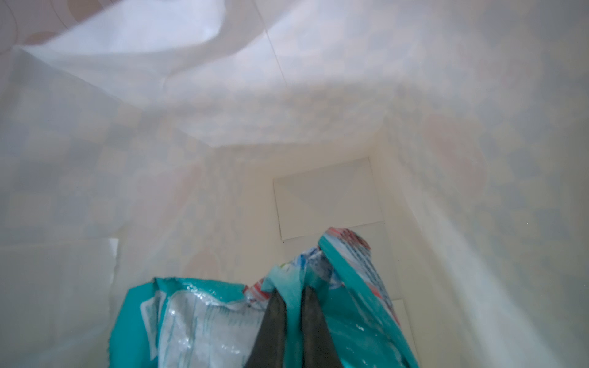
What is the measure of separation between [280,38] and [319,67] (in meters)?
0.026

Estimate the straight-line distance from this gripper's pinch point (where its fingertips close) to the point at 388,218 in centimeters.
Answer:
21.7

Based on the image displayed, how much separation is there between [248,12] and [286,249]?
0.936ft

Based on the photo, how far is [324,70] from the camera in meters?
0.105

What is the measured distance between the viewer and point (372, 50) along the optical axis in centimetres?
9.5

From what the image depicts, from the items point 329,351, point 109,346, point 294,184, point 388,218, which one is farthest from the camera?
point 294,184

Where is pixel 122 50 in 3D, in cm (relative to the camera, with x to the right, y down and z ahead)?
(-5.9, -4.2, 7.1)

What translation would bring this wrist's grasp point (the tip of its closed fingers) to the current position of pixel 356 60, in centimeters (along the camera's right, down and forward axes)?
(3.0, -10.6, 0.5)

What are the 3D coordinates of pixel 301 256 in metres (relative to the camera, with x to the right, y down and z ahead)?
(0.004, 0.029, 0.088)

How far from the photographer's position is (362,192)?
0.297 metres

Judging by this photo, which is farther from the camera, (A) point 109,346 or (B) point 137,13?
(A) point 109,346

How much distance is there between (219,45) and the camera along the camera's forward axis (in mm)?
80

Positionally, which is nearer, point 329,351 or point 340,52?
point 329,351

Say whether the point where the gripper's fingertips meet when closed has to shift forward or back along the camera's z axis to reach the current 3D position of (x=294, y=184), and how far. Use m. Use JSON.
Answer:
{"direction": "forward", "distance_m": 0.232}

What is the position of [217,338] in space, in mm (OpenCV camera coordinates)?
(-33, 63, 90)

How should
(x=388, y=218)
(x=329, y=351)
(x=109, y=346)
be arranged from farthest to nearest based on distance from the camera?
(x=388, y=218)
(x=109, y=346)
(x=329, y=351)

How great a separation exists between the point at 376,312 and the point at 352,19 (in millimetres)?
104

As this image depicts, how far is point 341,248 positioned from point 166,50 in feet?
0.317

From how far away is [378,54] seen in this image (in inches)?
3.81

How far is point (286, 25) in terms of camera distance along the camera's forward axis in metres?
0.079

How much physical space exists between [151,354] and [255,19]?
0.129m

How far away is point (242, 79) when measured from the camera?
0.333 feet

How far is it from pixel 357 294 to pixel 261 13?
0.102 m

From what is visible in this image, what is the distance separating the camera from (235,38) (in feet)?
0.261

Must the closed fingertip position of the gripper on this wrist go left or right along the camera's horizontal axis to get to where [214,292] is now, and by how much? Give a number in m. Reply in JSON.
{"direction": "left", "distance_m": 0.037}

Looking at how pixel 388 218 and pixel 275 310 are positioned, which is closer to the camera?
pixel 275 310

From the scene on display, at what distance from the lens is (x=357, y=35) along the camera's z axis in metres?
0.087
